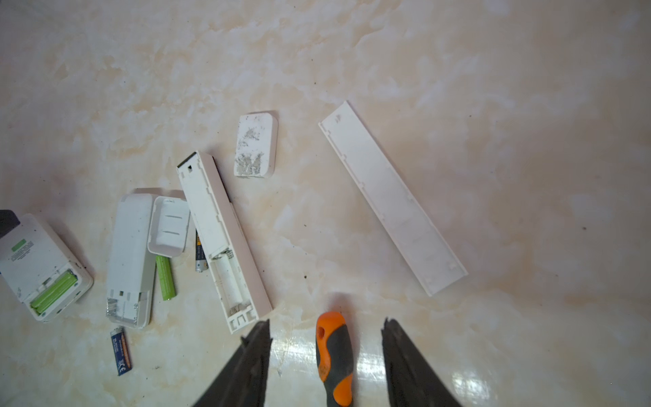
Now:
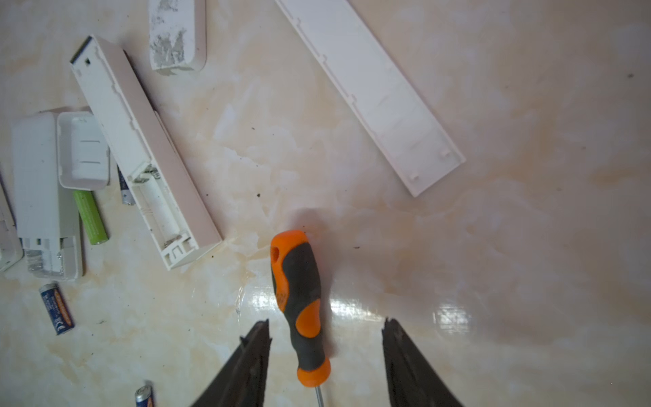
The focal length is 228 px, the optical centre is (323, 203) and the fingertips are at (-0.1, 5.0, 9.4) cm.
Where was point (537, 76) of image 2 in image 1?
[519, 219]
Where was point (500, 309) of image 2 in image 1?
[502, 398]
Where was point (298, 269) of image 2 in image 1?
[338, 347]
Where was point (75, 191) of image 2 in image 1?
[157, 256]
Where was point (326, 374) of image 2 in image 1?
out of view
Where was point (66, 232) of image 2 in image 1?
[144, 287]
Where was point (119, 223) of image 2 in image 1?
[187, 284]
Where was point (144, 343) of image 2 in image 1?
[193, 392]
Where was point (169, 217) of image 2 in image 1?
[234, 288]
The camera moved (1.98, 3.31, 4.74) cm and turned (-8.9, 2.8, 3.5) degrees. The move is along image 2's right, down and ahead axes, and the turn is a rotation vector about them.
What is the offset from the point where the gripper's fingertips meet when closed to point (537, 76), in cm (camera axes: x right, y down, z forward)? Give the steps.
Match in image 1: (519, 219)
Lens distortion: small, but non-square pixels can throw off triangulation
Estimated depth ~ 10.4 cm
Right of the camera ~ 9.8 cm
Down from the camera ~ -5.4 cm
Offset = (right, down, depth) - fingertips = (9.8, -5.4, 10.4) - (-0.1, 5.0, 9.4) = (9.9, -10.4, 1.0) cm
Would closing now pinch that exact spot? no
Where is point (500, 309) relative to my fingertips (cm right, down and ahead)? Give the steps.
Match in image 1: (502, 398)
Lens distortion: small
With the camera's turn undone = (502, 398) rotated by (8.9, -2.8, -3.5) degrees = (477, 329)
Parallax in x = 477 - 500 = -23 px
Pixels from centre = 477 - 323 = 154 px
Depth = (focal length * move right - pixels from centre * move ahead) / parallax = (228 * 1.98 - 154 * 4.74) / (-23) = (451.44 - 729.96) / (-23) = -278.52 / (-23) = 12.1 cm
Right of the camera ~ 9.4 cm
Down from the camera ~ 5.3 cm
Offset = (right, down, depth) - fingertips = (9.4, 5.3, 12.1) - (-0.1, 5.0, 9.4) = (9.5, 0.3, 2.7) cm
Would closing now pinch that exact spot? no
